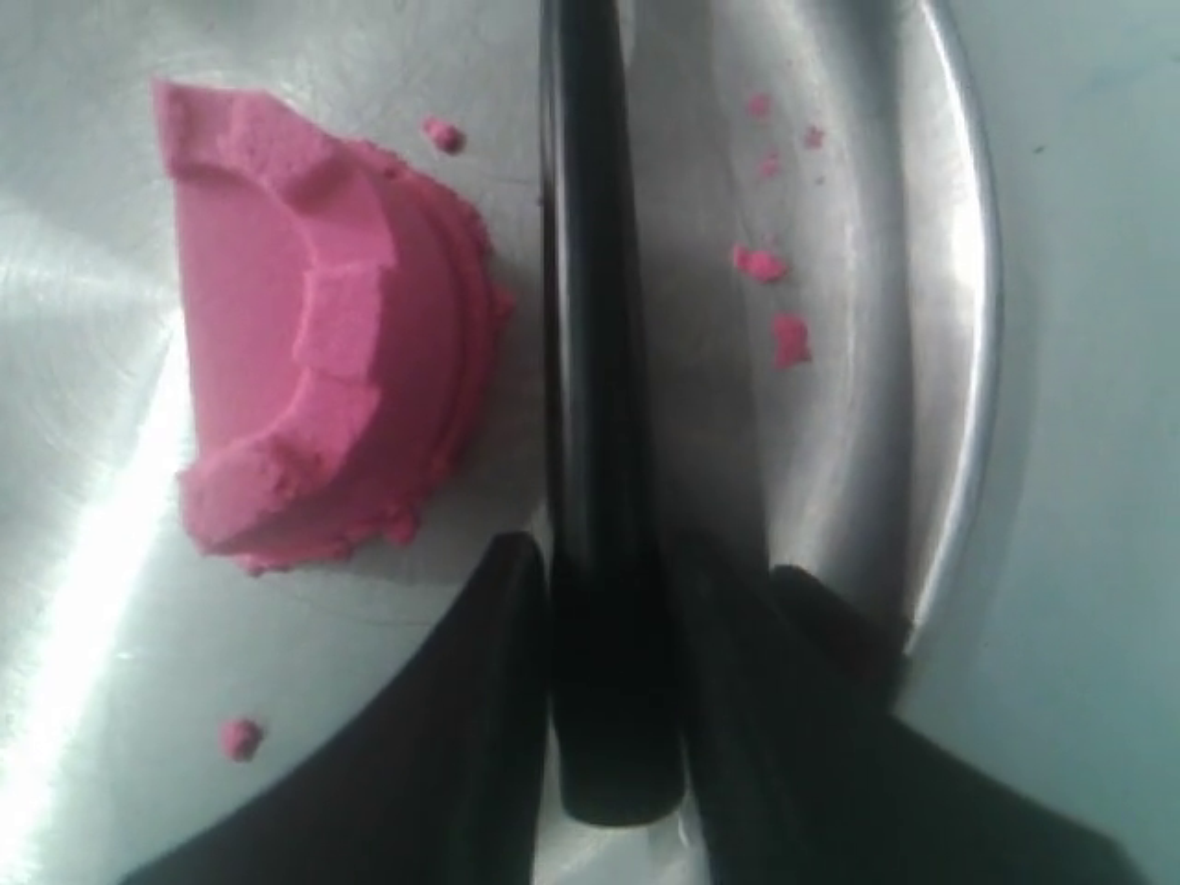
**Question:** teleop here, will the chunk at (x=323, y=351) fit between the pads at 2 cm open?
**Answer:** no

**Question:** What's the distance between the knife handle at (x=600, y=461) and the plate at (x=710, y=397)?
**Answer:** 3.6 cm

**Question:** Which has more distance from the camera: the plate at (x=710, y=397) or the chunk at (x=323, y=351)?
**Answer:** the plate

